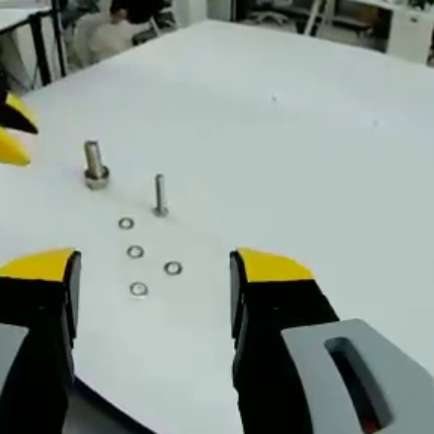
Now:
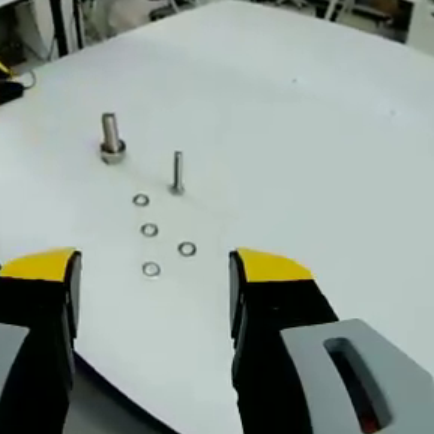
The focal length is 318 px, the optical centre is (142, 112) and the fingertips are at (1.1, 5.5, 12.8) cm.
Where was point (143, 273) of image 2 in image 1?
[130, 293]
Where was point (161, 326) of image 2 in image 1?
[151, 342]
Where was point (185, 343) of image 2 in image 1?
[176, 356]
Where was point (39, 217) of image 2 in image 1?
[27, 242]
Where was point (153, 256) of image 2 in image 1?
[140, 276]
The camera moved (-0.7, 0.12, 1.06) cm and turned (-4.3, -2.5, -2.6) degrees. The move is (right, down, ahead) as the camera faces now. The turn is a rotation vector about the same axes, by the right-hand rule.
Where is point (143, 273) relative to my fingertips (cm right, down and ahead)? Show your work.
Match in image 1: (130, 293)
Lens distortion: too large to triangulate
Depth by eye ≈ 27.2 cm
Right of the camera ≈ 0.1 cm
Down from the camera ≈ 15.2 cm
Offset = (right, down, depth) − fingertips = (0.1, 15.2, 27.2) − (1.1, 5.5, 12.8) = (-1.0, 9.7, 14.4) cm
Between the fingers? no
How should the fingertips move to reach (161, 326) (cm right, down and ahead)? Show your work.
Match in image 1: (151, 342)
Lens distortion: too large to triangulate
Depth by eye ≈ 22.4 cm
Right of the camera ≈ 1.6 cm
Down from the camera ≈ 18.1 cm
Offset = (right, down, depth) − fingertips = (1.6, 18.1, 22.4) − (1.1, 5.5, 12.8) = (0.5, 12.6, 9.6) cm
Between the fingers? no
